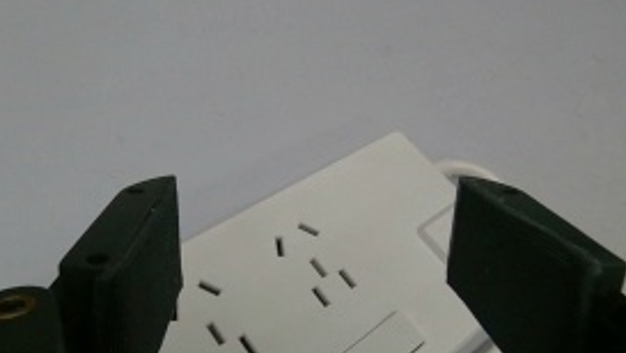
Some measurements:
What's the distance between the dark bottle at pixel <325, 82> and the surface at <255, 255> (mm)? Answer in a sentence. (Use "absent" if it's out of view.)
absent
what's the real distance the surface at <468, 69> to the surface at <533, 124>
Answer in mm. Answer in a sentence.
They're about 49 millimetres apart.
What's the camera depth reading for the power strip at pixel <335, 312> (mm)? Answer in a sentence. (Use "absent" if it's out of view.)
Its depth is about 169 millimetres.
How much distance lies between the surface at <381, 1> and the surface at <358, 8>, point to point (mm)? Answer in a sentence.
The distance is about 19 millimetres.
